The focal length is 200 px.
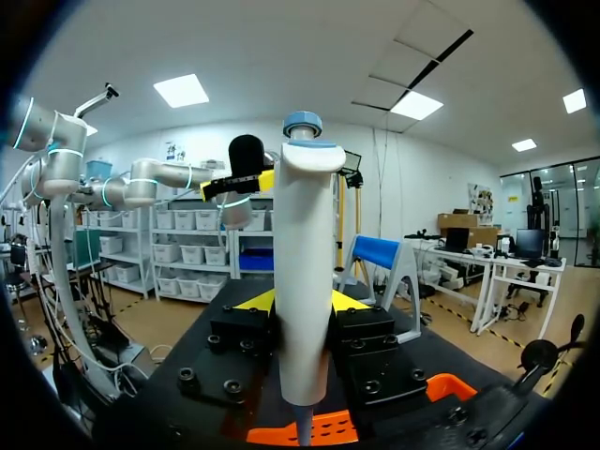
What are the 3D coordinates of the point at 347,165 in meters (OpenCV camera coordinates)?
(0.472, -0.590, 2.072)

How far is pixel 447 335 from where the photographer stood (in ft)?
4.145

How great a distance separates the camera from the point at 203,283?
202.2 centimetres

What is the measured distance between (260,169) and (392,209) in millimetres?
2955

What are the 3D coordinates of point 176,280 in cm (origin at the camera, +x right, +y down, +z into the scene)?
(-156.2, 75.2, 198.2)

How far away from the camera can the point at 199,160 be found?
8.471 ft

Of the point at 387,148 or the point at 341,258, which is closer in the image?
the point at 341,258

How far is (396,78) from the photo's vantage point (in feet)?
5.241

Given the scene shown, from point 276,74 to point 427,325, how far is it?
3.092 meters

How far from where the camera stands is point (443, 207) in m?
3.052

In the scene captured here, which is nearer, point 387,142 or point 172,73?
point 172,73

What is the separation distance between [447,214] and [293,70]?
3.136m

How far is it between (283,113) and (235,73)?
3.567ft

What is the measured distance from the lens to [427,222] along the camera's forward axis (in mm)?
2991

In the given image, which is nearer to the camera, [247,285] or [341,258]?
[247,285]

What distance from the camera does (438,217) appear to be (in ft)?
9.538

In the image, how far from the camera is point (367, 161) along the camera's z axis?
287.3cm

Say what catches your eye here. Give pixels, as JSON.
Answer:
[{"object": "pipette", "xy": [302, 216]}]
